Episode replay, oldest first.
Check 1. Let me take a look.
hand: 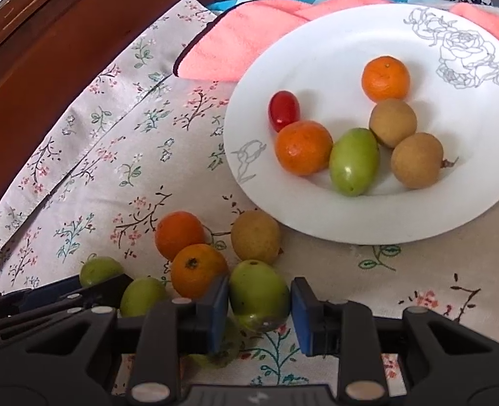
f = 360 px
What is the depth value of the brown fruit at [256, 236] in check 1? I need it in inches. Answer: 7.1 inches
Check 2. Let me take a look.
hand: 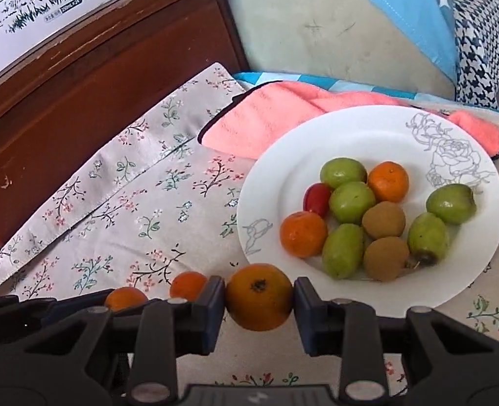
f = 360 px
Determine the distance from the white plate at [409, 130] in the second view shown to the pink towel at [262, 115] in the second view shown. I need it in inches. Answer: 5.7 inches
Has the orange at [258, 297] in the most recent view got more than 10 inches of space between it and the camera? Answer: nope
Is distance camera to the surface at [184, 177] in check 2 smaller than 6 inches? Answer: nope
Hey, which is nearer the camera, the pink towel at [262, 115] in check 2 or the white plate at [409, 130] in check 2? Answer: the white plate
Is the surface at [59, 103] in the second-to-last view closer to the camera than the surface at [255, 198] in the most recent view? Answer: nope
